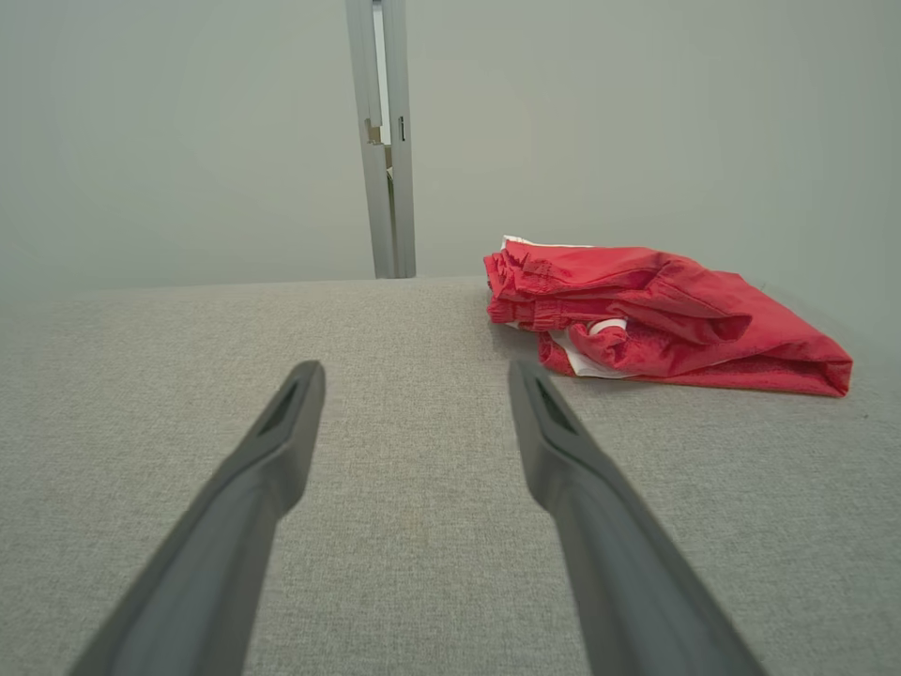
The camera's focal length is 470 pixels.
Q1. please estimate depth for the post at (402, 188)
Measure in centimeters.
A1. 75.9 cm

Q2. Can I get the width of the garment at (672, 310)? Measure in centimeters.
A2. 8.7 cm

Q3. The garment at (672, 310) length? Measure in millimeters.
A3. 218 mm

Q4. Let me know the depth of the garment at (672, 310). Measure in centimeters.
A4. 29.5 cm

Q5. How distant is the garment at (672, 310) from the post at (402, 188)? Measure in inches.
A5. 21.4 in

